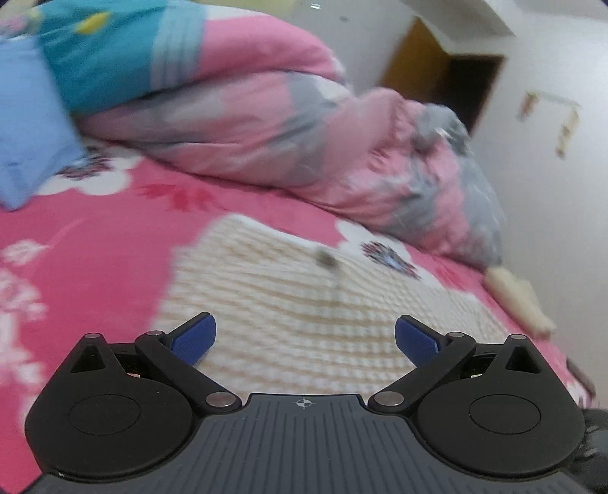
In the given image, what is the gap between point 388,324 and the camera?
0.813ft

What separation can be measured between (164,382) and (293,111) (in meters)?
0.534

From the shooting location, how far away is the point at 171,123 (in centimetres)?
43.1

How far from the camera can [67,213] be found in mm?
239

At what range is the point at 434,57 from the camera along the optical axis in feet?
6.860

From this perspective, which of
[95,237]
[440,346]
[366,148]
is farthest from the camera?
[366,148]

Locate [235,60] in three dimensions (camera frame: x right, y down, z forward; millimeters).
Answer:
(-125, -345, 426)

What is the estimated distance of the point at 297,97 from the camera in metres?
0.515

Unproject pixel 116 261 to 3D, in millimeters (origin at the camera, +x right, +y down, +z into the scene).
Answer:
(-175, 10, 226)

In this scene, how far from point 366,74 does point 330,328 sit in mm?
2666

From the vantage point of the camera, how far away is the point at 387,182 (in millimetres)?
602

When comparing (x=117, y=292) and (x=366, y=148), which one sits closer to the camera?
(x=117, y=292)

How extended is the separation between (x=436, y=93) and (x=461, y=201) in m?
2.396

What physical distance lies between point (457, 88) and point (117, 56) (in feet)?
9.157

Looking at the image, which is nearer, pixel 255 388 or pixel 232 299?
pixel 255 388

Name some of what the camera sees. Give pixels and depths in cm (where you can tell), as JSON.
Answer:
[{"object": "blue pillow", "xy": [27, 125]}, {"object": "pink flowered sheet", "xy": [114, 236], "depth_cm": 25.4}, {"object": "dark doorway", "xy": [471, 87], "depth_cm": 193.6}, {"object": "folded pale cloth", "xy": [521, 300], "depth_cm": 60.9}]

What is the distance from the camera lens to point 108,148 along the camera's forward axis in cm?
41.3

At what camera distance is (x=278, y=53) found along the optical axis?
0.469 m
